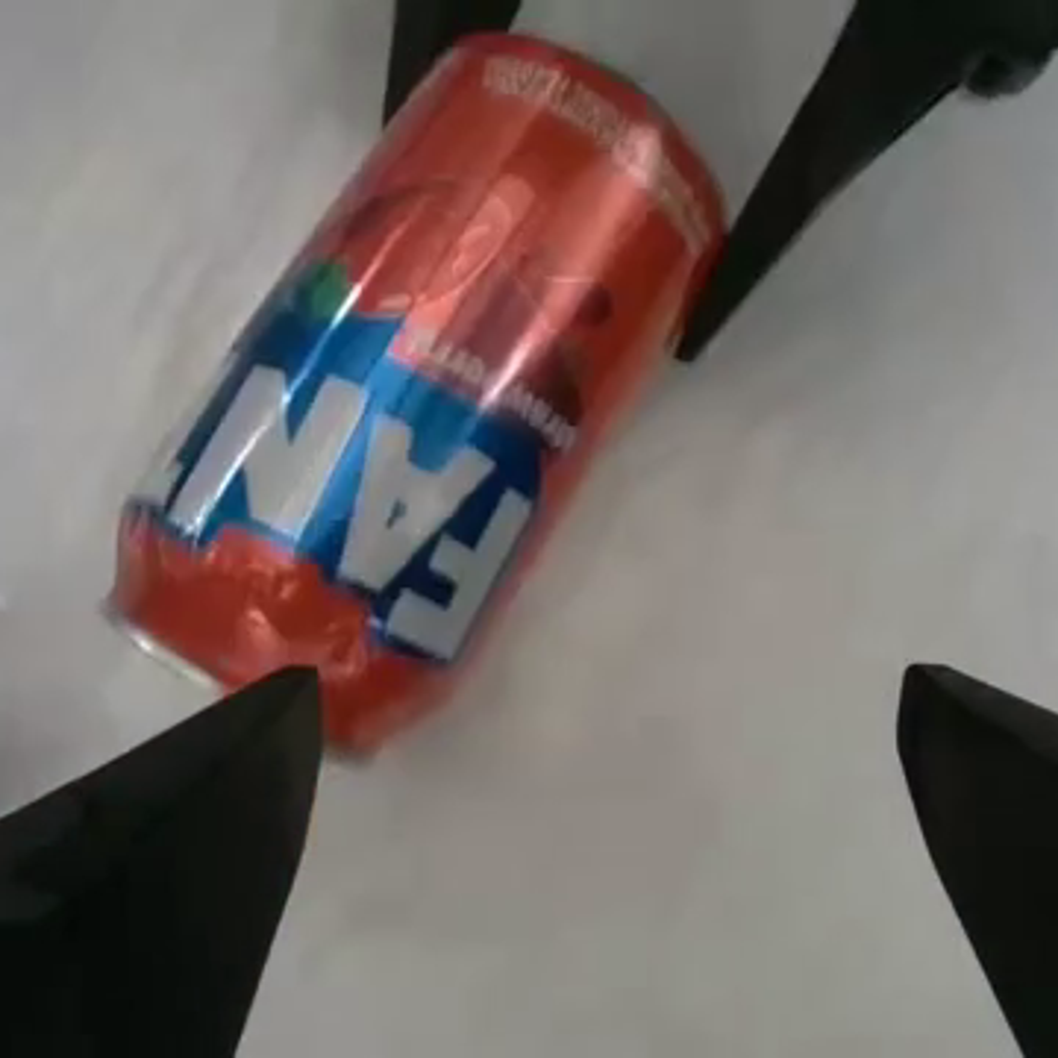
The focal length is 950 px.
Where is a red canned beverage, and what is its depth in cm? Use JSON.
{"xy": [456, 339], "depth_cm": 13.9}
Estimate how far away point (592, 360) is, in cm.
15.3
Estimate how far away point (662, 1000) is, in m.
0.20
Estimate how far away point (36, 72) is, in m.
0.22
